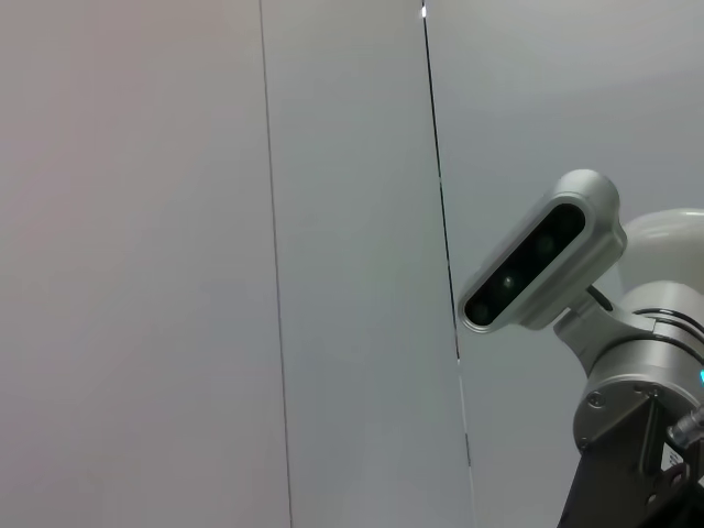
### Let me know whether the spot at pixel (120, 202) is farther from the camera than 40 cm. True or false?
true

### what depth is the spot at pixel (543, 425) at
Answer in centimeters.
89.8 cm

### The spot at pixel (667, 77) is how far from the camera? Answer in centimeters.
82.9 cm

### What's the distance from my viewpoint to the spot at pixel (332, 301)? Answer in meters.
0.723 m

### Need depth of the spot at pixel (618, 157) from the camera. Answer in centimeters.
85.2 cm

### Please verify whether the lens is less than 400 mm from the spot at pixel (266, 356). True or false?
false

